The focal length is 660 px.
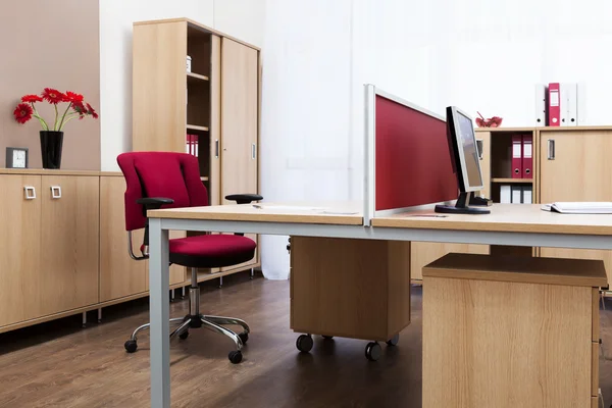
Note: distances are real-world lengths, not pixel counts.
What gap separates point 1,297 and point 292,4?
3.44 meters

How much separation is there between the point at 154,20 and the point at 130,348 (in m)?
2.38

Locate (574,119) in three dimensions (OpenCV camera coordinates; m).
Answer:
(1.86, -0.58, 4.53)

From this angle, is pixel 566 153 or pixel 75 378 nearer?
pixel 75 378

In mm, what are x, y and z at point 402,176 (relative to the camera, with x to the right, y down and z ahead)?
(326, -92, 2219)

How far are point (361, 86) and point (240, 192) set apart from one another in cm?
128

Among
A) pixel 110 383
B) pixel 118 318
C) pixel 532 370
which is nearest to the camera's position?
pixel 532 370

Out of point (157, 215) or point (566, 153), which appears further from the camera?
point (566, 153)

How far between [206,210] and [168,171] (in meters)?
1.40

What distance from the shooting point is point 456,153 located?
7.32 ft

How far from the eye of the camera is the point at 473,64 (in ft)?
16.4

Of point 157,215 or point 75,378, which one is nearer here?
point 157,215

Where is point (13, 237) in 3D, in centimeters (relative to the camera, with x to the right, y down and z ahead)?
(-143, 16, 320)

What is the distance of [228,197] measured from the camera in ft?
12.0

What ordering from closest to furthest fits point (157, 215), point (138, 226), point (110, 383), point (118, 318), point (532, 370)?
point (532, 370) → point (157, 215) → point (110, 383) → point (138, 226) → point (118, 318)

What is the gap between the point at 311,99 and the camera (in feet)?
17.9

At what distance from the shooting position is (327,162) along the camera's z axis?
5.43m

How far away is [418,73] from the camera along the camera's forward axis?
5137 mm

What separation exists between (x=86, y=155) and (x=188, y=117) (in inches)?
40.9

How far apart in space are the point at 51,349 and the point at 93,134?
1.54 m

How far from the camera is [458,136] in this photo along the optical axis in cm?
222

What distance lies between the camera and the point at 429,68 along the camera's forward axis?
5109 mm

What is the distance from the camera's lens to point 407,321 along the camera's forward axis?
3.38 m
